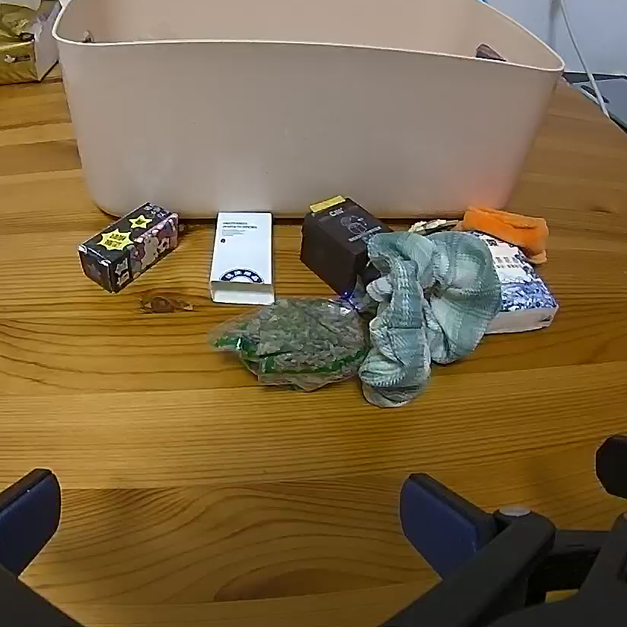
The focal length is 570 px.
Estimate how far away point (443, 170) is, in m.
0.31
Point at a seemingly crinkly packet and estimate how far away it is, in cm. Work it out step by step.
Location: (293, 341)
Endpoints: (289, 297), (289, 388)
Apparent span = 388 - 297 = 91 px
Physical span ≈ 4.2 cm
Distance = focal length * physical span / apparent span = 570 * 4.2 / 91 = 26.3 cm
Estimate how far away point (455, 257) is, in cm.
25.0
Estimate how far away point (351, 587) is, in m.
0.20
